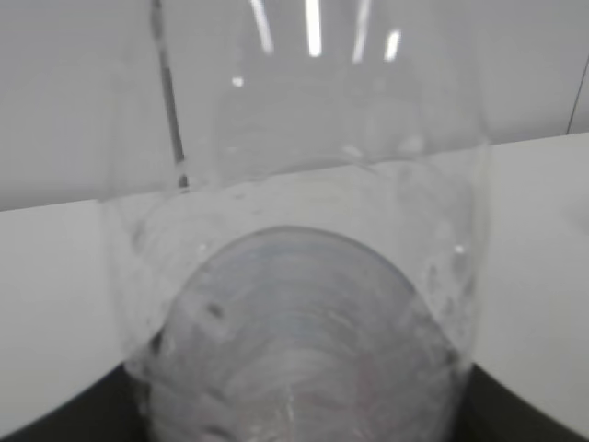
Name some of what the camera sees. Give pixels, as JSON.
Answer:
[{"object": "clear bottle", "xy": [304, 275]}]

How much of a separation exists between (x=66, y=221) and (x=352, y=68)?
0.260 meters

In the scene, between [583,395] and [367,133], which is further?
[367,133]

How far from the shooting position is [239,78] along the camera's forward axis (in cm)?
36.3

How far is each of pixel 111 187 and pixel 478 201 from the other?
0.296 metres

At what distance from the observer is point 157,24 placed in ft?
1.080

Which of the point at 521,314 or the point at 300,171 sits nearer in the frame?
the point at 521,314

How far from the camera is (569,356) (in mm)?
230

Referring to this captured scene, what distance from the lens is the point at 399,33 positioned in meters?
0.380

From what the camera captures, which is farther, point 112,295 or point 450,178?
point 450,178

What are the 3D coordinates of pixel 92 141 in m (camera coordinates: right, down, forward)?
(-0.161, -0.051, 0.363)

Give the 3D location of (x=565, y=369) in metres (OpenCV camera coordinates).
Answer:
(0.132, 0.080, 0.223)

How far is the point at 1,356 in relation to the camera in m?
0.238

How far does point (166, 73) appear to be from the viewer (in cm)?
34.8

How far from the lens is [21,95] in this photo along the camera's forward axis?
0.334 metres

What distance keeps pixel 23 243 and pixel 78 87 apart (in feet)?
0.395

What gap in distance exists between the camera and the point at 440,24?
15.20 inches

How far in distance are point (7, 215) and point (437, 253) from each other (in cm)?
32.9
